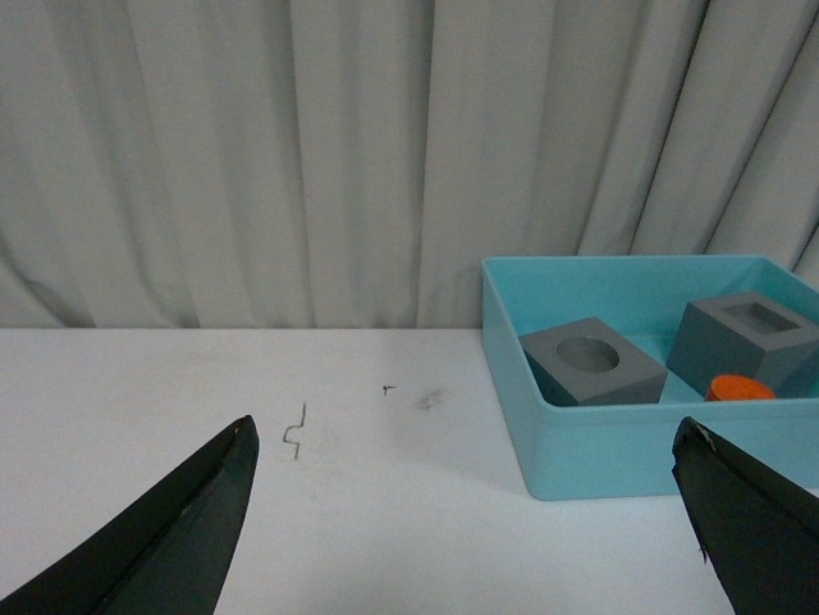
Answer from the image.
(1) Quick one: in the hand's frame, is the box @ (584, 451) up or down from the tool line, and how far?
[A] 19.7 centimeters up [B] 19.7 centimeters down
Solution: B
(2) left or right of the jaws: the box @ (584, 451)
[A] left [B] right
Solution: B
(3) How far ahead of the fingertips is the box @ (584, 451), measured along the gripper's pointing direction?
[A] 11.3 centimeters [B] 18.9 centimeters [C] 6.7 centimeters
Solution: B
